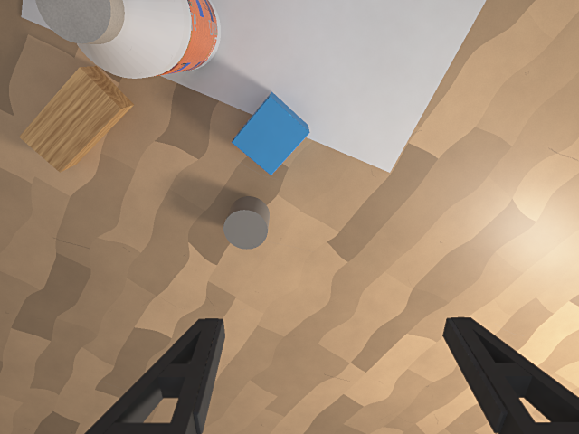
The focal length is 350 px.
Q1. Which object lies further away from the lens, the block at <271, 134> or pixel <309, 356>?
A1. Pixel <309, 356>

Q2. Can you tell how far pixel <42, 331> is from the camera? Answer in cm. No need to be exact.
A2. 42 centimeters

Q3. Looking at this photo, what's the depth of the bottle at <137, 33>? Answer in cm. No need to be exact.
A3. 17 centimeters

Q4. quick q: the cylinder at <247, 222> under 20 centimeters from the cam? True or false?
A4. False

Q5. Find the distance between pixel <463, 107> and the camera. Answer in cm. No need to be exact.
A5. 31 centimeters

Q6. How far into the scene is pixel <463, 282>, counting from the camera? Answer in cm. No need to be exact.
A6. 39 centimeters

